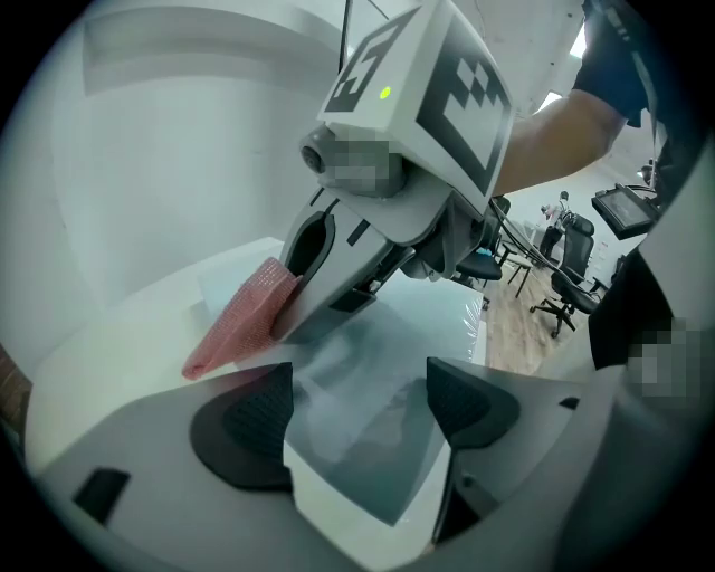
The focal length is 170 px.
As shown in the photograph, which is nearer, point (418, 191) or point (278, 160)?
point (418, 191)

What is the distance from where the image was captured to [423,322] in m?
0.163

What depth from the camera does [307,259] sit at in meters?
0.137

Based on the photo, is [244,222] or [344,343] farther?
[244,222]

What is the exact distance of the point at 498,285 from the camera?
1.764 metres

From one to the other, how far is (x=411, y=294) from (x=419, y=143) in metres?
0.172

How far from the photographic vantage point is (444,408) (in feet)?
0.166

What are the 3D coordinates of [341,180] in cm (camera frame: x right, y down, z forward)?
(-1.1, -6.6, 9.8)

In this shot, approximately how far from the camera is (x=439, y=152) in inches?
2.01

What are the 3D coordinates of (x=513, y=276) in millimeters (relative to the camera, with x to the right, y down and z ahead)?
(2231, -93, 1930)

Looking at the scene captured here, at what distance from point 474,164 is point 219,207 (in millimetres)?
703

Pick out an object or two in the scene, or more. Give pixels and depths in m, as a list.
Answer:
- cloth (237, 321): 0.103 m

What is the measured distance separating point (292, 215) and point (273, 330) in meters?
0.739

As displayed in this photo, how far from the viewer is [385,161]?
7.1 cm

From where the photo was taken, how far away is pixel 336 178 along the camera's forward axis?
0.100m

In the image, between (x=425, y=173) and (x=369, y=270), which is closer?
(x=425, y=173)

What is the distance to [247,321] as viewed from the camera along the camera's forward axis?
0.106 metres
